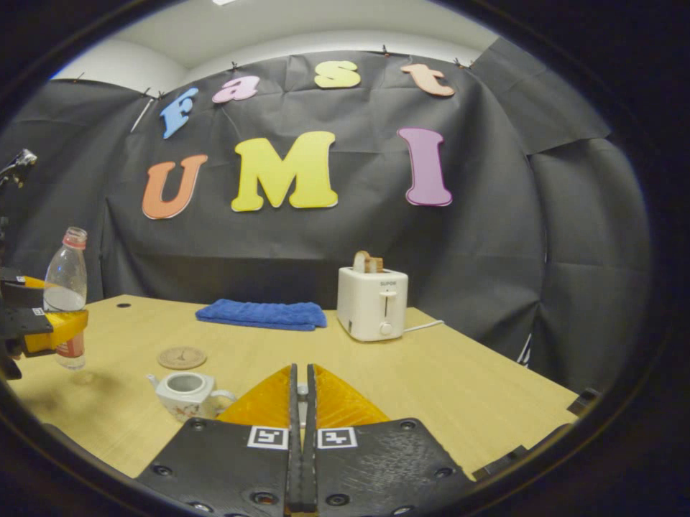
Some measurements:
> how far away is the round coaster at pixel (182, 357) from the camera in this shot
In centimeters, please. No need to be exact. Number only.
30
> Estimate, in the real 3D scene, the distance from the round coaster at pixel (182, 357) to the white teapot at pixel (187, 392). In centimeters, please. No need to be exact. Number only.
22
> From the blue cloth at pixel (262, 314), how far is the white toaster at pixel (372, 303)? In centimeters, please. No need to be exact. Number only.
34
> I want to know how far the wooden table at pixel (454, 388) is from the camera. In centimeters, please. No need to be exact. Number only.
26
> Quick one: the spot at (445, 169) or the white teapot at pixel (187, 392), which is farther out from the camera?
spot at (445, 169)
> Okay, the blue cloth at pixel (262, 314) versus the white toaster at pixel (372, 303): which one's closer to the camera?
white toaster
